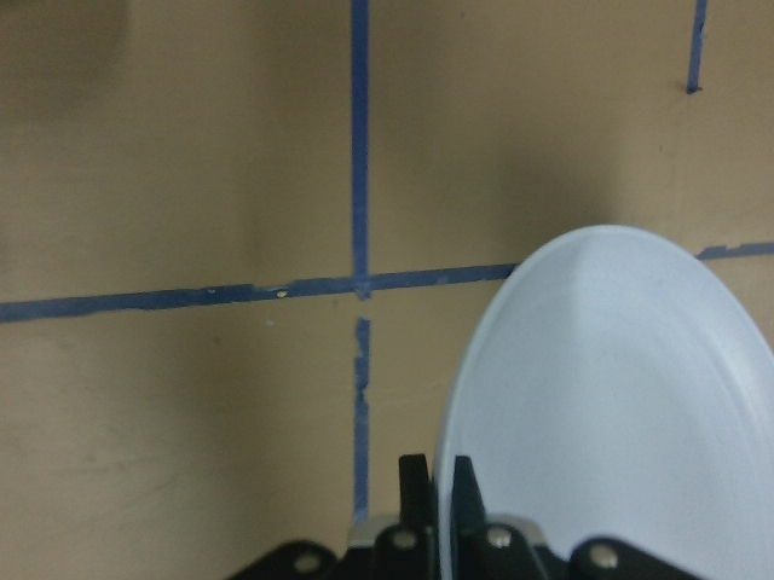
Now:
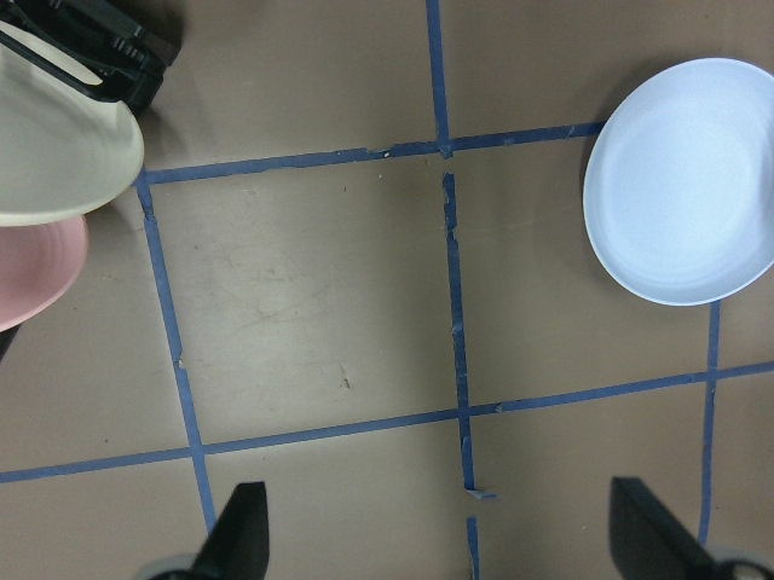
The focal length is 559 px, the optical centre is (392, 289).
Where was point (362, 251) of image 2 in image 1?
[235, 424]
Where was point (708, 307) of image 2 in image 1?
hidden
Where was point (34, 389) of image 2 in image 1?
out of view
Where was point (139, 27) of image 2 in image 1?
out of view
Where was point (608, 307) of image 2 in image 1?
hidden
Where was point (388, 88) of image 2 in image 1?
[289, 204]
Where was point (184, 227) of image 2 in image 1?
out of view
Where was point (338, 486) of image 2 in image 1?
out of view
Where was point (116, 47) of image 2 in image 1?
out of view
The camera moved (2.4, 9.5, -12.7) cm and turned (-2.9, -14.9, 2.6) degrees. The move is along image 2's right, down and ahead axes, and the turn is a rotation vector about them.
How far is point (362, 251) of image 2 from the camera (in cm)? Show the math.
In image 1: (235, 424)
Lens distortion: small
With the camera's turn undone = (235, 424) rotated by (2.9, 14.9, -2.6) degrees = (390, 393)
Disparity in y = 393 - 251 = 142 px
Pixels from centre = 393 - 289 = 104 px
Depth = (focal length × move down - pixels from centre × move ahead) / disparity = (559 × 9.5 - 104 × (-12.7)) / 142 = (5310.5 - (-1320.8)) / 142 = 6631.3 / 142 = 46.7 cm
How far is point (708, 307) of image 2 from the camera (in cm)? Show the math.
In image 1: hidden, so can't triangulate
Estimated depth ≈ 51.5 cm
